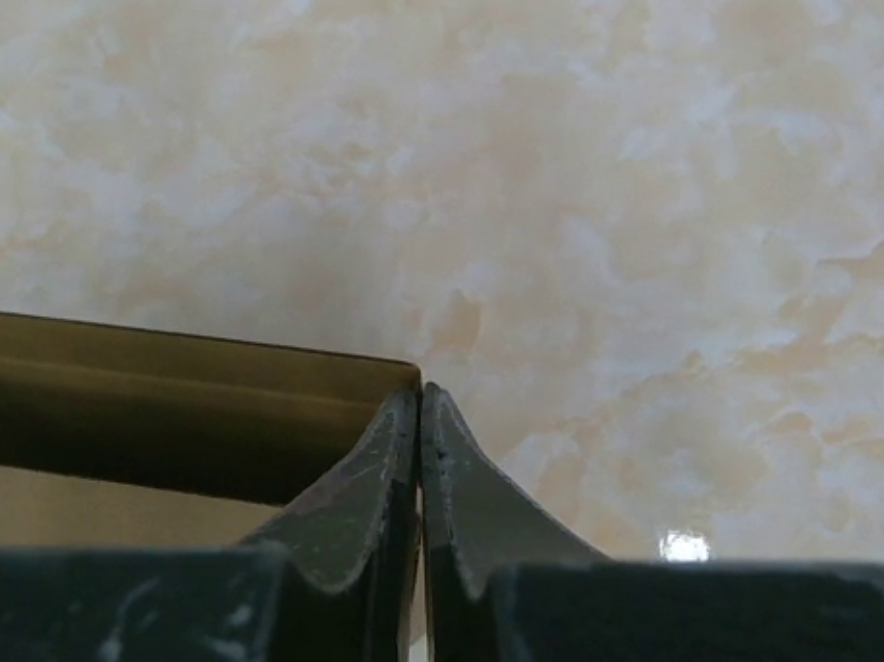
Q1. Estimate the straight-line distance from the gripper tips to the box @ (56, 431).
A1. 4.8 inches

